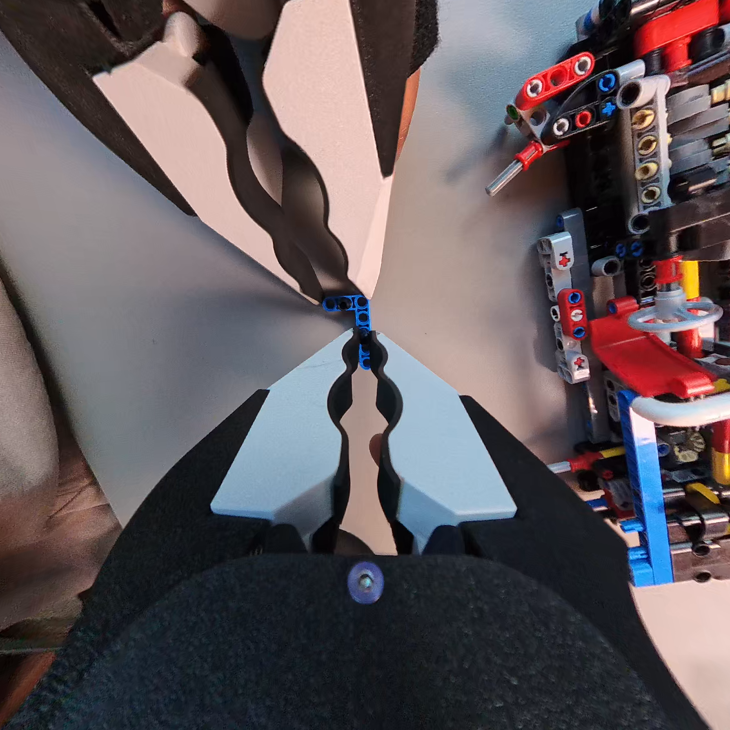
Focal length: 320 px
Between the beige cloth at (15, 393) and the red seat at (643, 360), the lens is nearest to the red seat.
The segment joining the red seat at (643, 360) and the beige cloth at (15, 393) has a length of 0.30 m.
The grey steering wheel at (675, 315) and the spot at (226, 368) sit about 0.20 m from each other.
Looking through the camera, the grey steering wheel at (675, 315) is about 0.10 m away.
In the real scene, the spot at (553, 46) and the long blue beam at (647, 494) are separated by 0.19 m, point to point.
